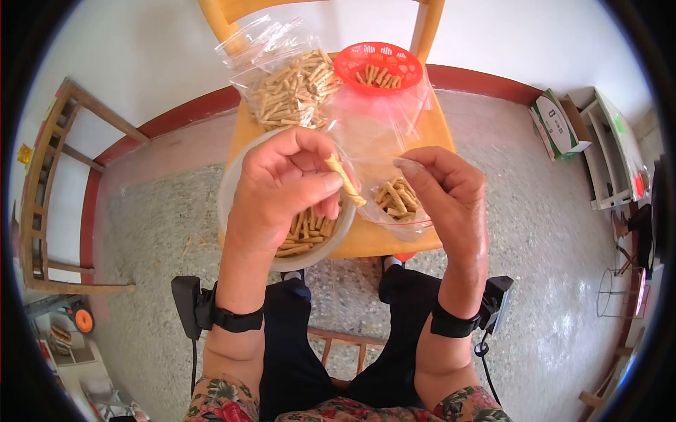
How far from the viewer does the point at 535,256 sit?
25.08 inches

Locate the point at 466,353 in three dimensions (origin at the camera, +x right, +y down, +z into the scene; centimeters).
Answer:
(15.8, 17.9, 19.0)

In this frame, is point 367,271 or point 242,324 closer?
point 242,324

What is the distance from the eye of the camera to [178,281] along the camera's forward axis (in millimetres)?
167

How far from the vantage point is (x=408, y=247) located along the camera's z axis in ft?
1.00

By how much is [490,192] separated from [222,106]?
126.0 centimetres

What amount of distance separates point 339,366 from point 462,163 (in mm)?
773

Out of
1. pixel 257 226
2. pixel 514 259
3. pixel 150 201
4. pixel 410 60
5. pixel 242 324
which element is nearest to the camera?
pixel 257 226

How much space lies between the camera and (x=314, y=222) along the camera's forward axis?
0.989ft

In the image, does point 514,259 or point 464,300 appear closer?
point 464,300

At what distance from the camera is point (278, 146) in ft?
0.47

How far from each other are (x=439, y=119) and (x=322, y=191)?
323mm

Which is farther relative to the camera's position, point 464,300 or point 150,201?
point 150,201

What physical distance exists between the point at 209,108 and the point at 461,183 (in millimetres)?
1124

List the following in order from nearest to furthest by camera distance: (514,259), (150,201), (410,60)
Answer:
(410,60)
(514,259)
(150,201)

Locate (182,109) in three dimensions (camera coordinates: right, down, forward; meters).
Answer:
(-0.797, -0.504, 0.797)

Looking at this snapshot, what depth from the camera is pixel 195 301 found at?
16.7cm

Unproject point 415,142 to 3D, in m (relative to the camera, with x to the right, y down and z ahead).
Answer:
(0.124, -0.109, 0.330)

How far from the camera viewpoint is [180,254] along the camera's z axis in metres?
0.72

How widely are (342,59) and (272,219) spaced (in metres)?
0.37

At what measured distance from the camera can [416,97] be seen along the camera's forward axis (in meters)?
0.35

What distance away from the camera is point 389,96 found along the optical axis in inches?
14.03

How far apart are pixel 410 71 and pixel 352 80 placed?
4.66 inches
